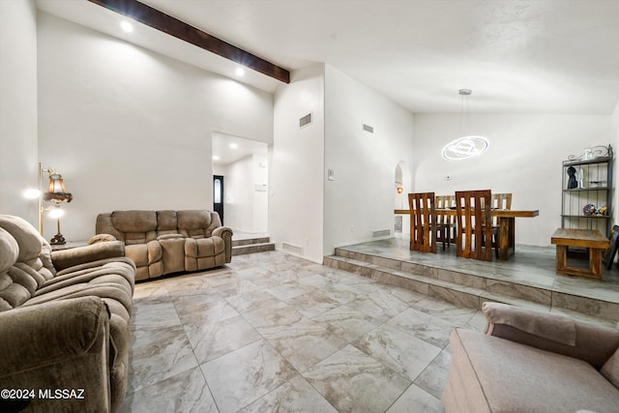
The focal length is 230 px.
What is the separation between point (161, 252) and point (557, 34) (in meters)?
5.22

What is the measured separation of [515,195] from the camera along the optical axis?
476 centimetres

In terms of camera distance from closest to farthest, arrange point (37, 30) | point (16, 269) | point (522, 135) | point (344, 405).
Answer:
point (344, 405) < point (16, 269) < point (37, 30) < point (522, 135)

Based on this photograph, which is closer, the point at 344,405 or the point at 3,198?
the point at 344,405

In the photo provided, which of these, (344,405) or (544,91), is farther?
(544,91)

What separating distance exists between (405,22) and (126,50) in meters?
4.29

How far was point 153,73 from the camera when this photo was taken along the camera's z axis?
3.94 m

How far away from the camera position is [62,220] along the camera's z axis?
10.7 feet

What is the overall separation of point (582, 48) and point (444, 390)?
11.9ft

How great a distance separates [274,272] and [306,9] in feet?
11.7

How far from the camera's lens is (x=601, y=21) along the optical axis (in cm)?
205

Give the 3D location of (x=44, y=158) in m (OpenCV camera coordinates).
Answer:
(-3.66, -0.67, 3.12)

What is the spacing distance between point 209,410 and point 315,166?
3483 mm

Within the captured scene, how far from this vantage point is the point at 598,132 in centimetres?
402

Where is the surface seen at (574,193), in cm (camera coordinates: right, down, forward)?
(483, -23, 411)

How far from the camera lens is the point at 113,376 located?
0.97 m

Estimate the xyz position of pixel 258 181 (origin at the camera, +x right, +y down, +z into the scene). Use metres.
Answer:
(-1.42, -0.70, 6.31)

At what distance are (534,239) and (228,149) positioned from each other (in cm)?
709

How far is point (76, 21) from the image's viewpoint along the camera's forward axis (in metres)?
3.34

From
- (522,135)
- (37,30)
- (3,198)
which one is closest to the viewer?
(3,198)

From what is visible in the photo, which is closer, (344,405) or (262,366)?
(344,405)

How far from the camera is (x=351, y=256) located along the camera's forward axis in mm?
3871

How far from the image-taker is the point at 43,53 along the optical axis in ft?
10.3
